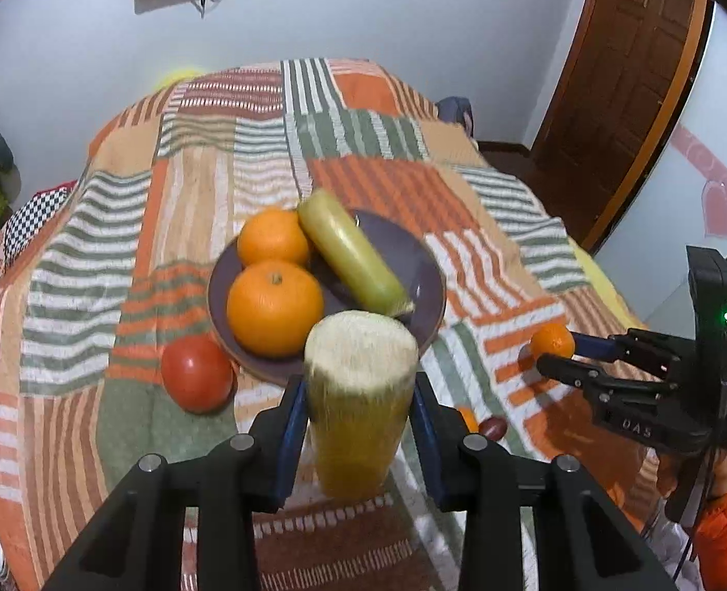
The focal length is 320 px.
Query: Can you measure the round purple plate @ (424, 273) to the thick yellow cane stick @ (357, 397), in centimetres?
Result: 19.5 centimetres
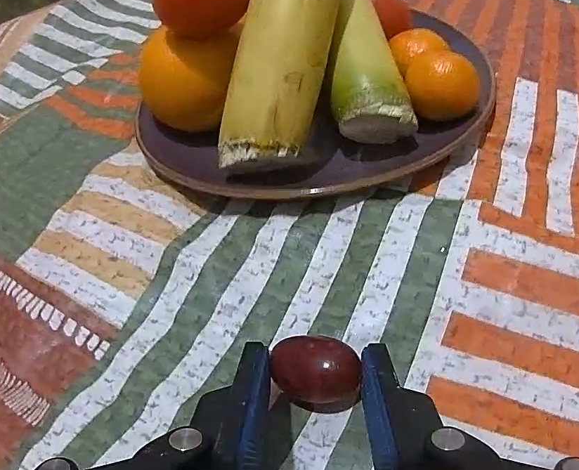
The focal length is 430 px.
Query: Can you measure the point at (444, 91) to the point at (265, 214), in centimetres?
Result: 9.3 centimetres
